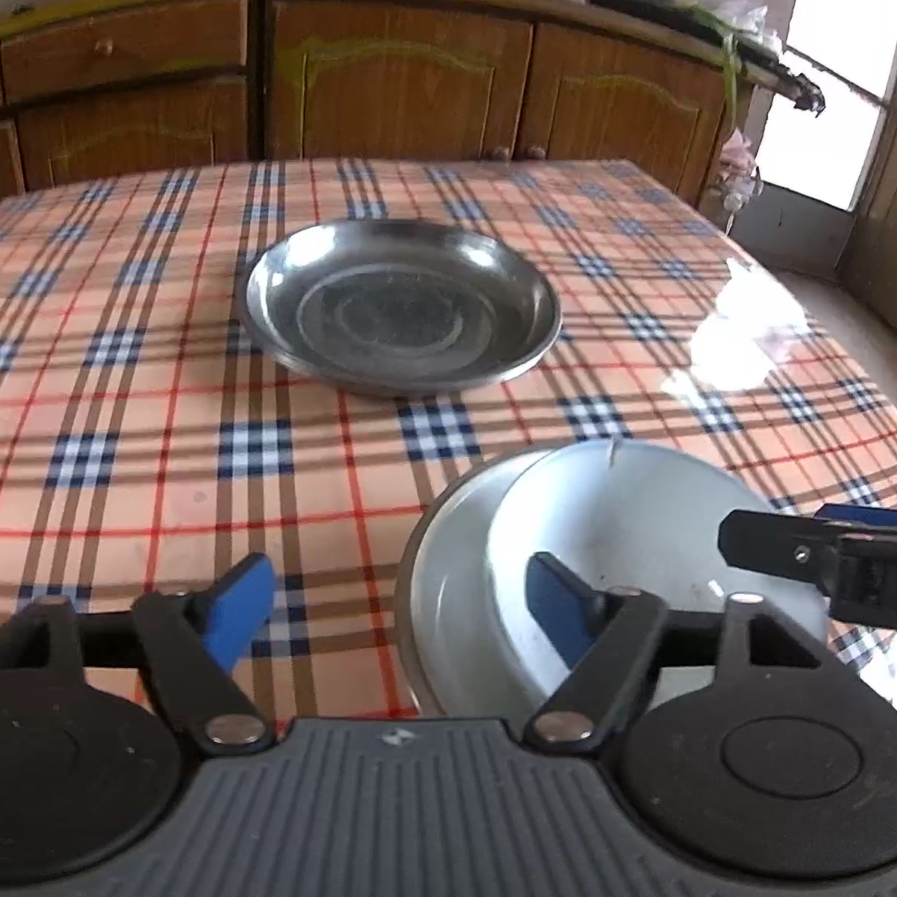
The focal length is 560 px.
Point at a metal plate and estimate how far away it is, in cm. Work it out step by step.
Location: (402, 309)
Edge pixels: (240, 308), (560, 308)
Apparent size = 560 - 240 = 320 px
Actual size ~ 20.8 cm
Depth = focal length * actual size / apparent size = 560 * 20.8 / 320 = 36.4 cm
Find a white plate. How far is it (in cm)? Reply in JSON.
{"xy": [626, 511], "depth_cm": 18.0}
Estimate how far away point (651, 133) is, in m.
0.759
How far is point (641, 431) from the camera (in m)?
0.326
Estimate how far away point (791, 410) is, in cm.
36.1
